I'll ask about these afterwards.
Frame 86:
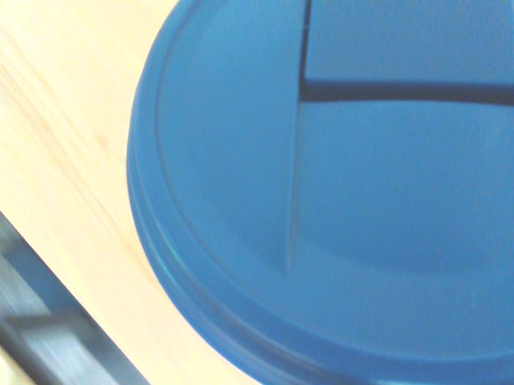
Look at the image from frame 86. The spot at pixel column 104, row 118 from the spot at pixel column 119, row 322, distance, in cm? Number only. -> 16.8
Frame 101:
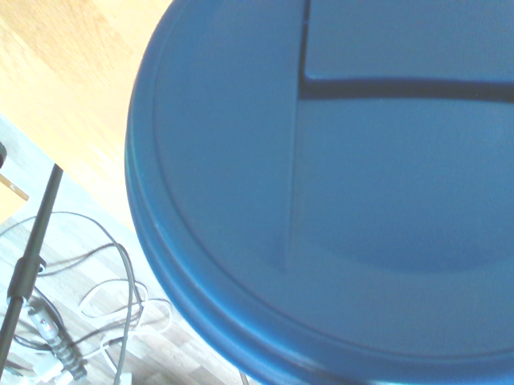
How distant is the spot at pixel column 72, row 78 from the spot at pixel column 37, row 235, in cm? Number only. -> 45.3
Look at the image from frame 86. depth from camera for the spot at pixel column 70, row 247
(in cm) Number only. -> 39.6
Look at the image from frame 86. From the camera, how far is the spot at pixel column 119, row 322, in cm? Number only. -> 38.9
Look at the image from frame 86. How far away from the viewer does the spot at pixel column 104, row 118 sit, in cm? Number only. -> 41.1
